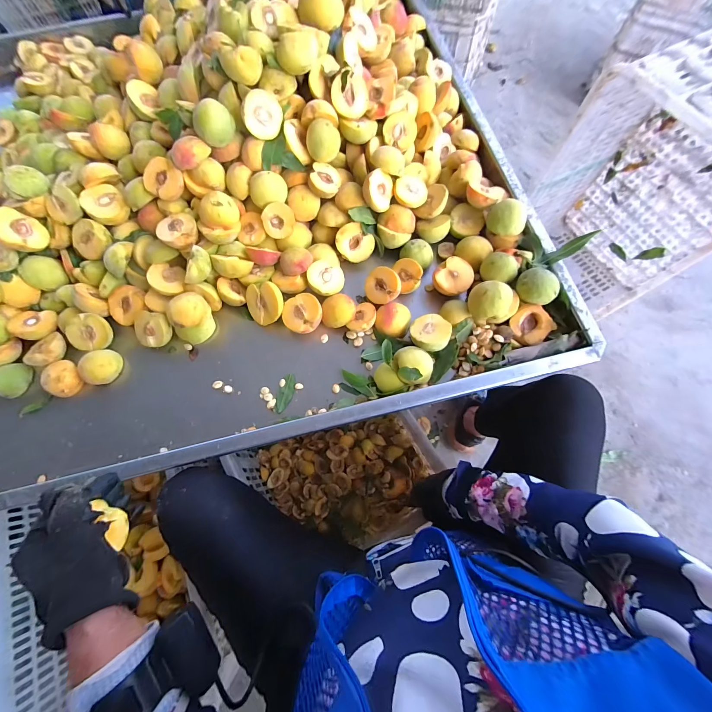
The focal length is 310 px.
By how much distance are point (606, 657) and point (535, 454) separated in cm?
36.5

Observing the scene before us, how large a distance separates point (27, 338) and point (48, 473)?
22.5 centimetres

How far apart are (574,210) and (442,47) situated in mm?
629

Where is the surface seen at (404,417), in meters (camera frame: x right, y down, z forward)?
(0.095, 0.121, 0.602)

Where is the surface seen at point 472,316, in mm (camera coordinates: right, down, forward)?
(186, -63, 491)

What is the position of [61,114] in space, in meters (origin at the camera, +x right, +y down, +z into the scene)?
(-0.576, -0.472, 0.602)

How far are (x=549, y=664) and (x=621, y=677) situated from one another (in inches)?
1.46

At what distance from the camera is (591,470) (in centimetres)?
42.6

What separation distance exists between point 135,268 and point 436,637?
0.646 metres

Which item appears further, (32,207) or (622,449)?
(622,449)

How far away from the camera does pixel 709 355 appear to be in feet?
2.982

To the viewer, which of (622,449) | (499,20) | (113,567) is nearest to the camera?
(113,567)

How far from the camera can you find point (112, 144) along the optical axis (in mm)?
538

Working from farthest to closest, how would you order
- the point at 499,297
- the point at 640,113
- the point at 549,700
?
the point at 640,113, the point at 499,297, the point at 549,700

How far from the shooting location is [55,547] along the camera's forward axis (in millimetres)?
269

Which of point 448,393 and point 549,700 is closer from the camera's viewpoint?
point 549,700

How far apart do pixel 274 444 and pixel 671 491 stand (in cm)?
102.8

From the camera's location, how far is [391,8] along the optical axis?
2.151 feet

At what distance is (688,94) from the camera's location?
1.688 feet

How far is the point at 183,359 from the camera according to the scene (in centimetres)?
51.9

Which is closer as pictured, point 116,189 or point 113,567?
point 113,567

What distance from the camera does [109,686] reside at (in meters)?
0.253

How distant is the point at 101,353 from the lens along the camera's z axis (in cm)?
49.8
